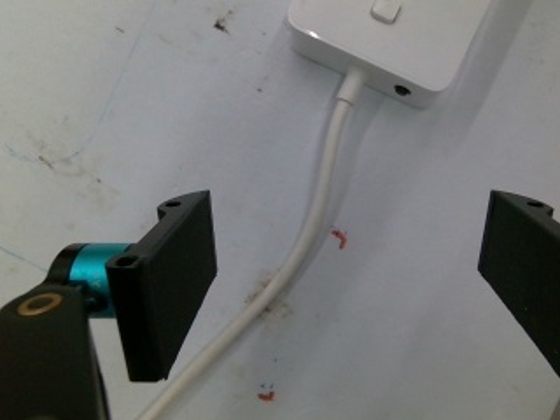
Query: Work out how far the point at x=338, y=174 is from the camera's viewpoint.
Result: 20.9 cm from the camera.
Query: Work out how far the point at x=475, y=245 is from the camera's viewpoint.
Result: 19.8 cm from the camera.
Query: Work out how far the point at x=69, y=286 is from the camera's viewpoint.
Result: 7.5 cm from the camera.
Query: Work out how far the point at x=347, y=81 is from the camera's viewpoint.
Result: 19.2 cm from the camera.
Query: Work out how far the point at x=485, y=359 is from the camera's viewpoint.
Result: 19.7 cm from the camera.
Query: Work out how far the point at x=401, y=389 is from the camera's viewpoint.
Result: 20.3 cm from the camera.
